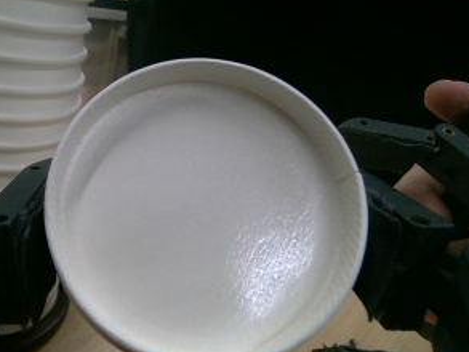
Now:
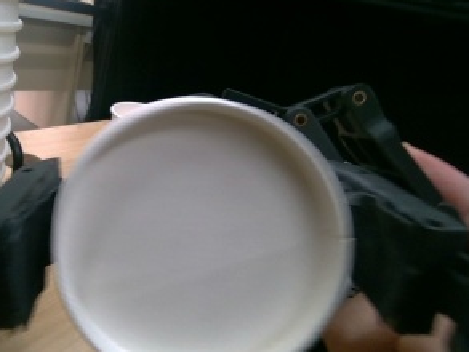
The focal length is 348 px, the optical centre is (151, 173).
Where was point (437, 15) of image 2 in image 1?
out of view
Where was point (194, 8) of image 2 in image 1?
out of view
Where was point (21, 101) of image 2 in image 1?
hidden
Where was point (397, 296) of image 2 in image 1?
on the gripper
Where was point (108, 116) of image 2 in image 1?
hidden
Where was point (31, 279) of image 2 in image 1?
on the gripper
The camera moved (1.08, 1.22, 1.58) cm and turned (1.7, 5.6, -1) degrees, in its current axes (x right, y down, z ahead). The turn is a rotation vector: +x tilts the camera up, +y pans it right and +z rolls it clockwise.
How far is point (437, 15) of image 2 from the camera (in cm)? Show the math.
In image 1: out of view, so can't triangulate
Estimated depth ≈ 82.9 cm
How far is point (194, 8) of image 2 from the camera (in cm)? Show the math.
In image 1: out of view, so can't triangulate
Estimated depth ≈ 126.3 cm
